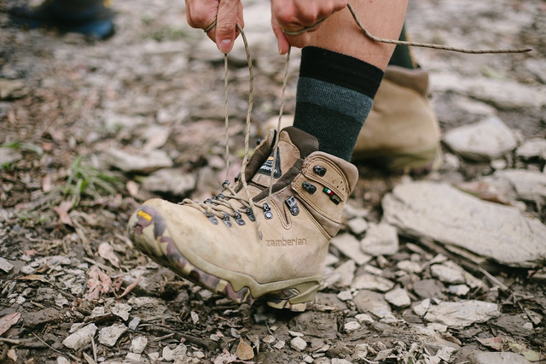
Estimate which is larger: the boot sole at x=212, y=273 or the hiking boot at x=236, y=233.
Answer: The hiking boot
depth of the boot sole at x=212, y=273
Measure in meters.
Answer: About 0.651 m
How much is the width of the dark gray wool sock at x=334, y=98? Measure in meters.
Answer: About 0.117 m
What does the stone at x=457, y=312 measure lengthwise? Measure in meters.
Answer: About 0.137 m
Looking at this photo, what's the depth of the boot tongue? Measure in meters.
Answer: About 0.755 m
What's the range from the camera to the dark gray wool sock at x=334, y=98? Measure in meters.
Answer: About 0.752 m
